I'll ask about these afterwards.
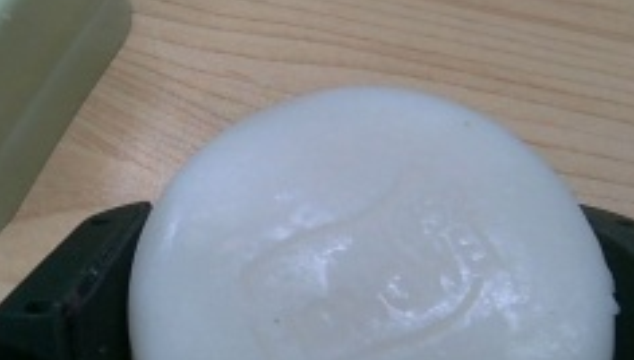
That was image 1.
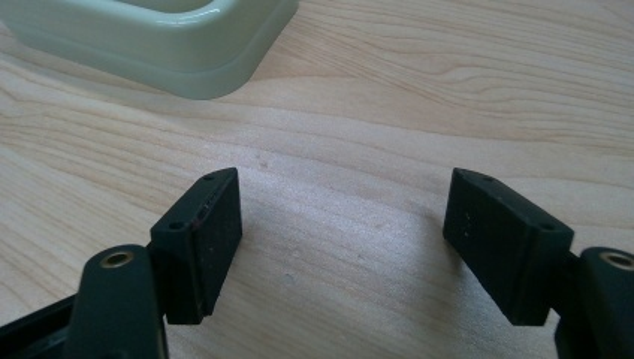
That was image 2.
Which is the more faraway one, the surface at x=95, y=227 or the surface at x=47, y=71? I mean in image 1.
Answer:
My answer is the surface at x=47, y=71.
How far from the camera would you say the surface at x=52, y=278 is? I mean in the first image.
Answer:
Somewhere near 7.1 cm.
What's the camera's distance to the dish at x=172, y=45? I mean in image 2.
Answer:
Its depth is about 11.1 cm.
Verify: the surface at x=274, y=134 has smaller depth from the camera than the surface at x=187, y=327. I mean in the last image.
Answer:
Nope.
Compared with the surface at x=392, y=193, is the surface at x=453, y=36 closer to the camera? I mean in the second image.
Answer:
Nope.
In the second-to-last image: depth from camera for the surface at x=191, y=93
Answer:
Somewhere near 13.4 cm.
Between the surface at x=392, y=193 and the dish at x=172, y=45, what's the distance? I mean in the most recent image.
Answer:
They're about 9.2 cm apart.
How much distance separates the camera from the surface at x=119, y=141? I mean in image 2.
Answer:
12.4 cm from the camera.
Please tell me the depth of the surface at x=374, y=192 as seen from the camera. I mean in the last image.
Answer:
Close to 11.4 cm.
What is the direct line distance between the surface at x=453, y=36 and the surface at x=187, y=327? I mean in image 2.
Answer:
My estimate is 16.0 cm.
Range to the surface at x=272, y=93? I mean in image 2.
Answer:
Its depth is about 13.5 cm.
